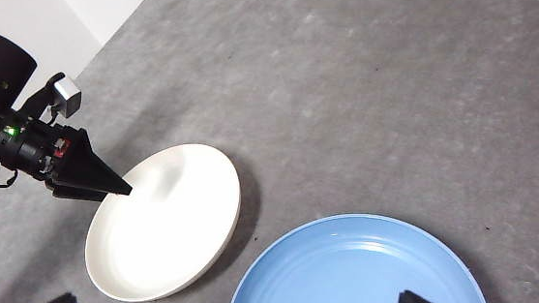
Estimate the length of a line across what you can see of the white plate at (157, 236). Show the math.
Physical span ~ 19.3 cm
Edges: (104, 292), (224, 156)
Span in the image = sqrt((224 - 104)**2 + (292 - 156)**2) = 181 px
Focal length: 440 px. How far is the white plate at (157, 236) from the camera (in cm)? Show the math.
Distance = focal length * physical span / span in the image = 440 * 19.3 / 181 = 46.9 cm
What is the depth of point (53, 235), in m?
0.589
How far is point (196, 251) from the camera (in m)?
0.450
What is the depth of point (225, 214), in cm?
45.8
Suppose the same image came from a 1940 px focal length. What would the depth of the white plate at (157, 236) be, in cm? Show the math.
Distance = focal length * physical span / span in the image = 1940 * 19.3 / 181 = 206.9 cm
